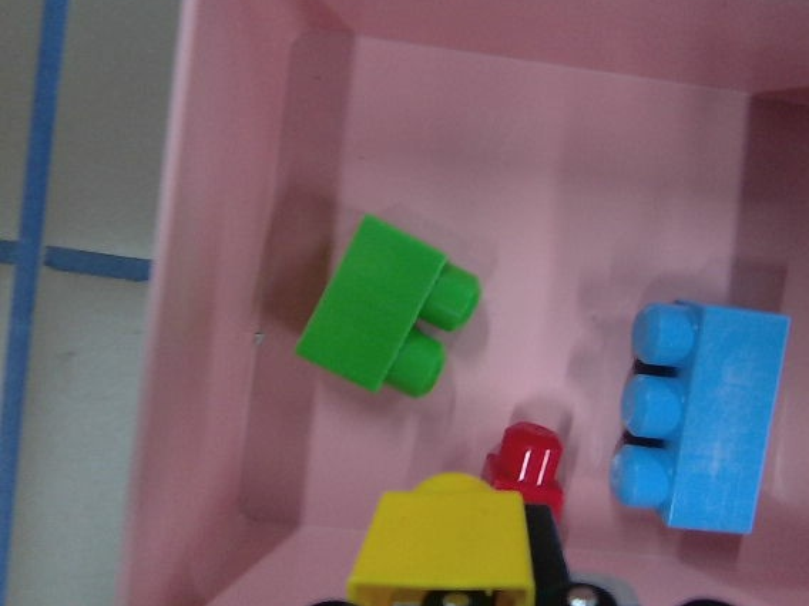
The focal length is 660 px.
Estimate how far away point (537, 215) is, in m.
0.299
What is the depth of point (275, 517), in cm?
30.2
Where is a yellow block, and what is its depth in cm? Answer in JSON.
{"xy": [453, 534], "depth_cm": 13.5}
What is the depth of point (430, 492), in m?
0.153
